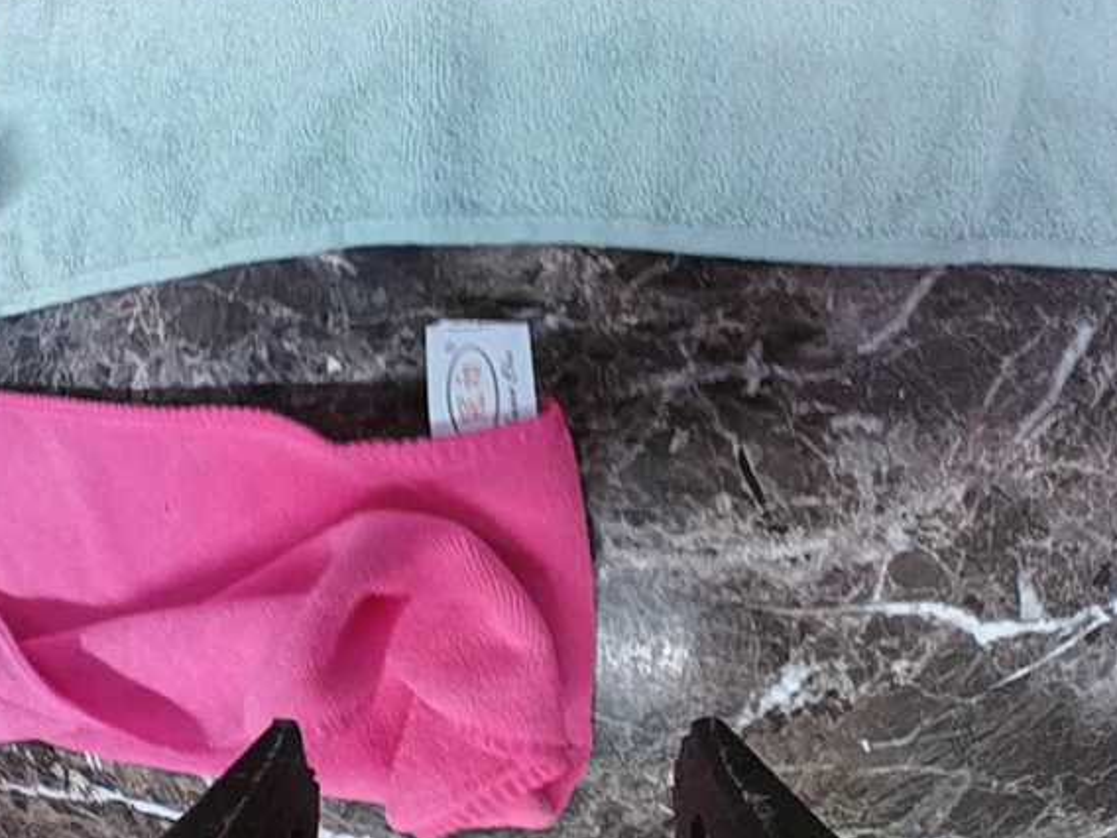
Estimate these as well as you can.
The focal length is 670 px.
Pulling the pale mint towel @ (193, 107) toward the side edge of the photo it's farthest from: left or right? Answer in JSON.
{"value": "right"}
To drag the pale mint towel @ (193, 107) away from the centre of the photo, which way should it be pulled, right or left? Answer in JSON.
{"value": "left"}
